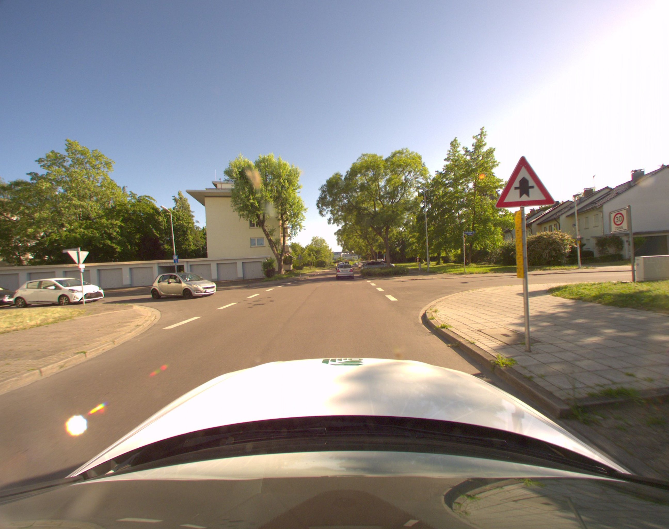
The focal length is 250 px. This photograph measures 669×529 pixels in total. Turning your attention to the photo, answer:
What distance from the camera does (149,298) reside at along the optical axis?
15.1 m

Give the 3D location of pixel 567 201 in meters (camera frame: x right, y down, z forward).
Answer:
(37.61, -10.04, 41.19)

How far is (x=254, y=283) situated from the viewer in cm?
2435

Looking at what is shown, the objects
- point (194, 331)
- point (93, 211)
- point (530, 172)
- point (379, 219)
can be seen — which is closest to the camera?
point (530, 172)

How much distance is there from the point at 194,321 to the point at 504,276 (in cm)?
1830

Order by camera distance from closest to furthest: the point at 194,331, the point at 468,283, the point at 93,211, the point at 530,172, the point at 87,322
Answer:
the point at 530,172, the point at 194,331, the point at 87,322, the point at 468,283, the point at 93,211

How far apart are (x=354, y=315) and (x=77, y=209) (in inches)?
1538

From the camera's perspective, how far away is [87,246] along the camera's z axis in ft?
104

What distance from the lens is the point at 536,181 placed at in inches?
149

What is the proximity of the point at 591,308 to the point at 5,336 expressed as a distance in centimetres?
1414

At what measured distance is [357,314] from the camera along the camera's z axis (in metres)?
7.47

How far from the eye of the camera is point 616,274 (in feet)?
46.0

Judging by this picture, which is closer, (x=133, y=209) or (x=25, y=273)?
(x=25, y=273)

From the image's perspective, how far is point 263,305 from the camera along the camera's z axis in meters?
9.90

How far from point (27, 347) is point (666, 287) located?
16580 millimetres

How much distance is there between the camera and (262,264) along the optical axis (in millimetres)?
31378

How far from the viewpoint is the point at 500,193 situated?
3.74 meters

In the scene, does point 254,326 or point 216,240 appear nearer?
point 254,326

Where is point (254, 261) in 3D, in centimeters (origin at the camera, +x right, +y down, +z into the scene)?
(-1049, -22, 3115)

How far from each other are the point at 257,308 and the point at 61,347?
16.6 feet

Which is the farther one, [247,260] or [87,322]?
[247,260]

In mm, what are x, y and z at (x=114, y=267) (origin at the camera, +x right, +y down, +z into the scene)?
(-24839, 541, 27690)

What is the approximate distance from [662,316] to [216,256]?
3899 centimetres
